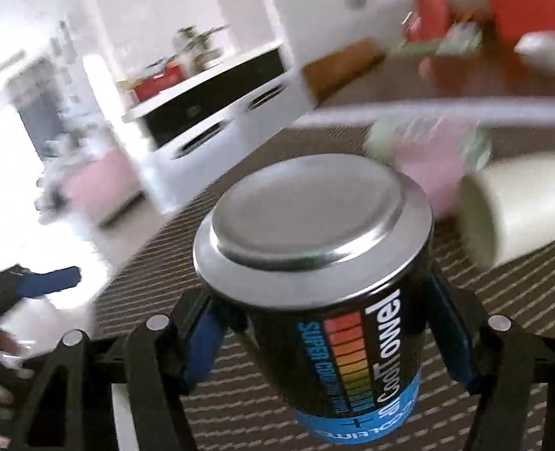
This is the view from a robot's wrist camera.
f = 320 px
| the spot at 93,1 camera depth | 102.3 centimetres. |
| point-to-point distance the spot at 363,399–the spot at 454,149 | 26.3 centimetres. |
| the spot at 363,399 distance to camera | 9.1 centimetres. |
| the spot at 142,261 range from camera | 43.7 centimetres. |
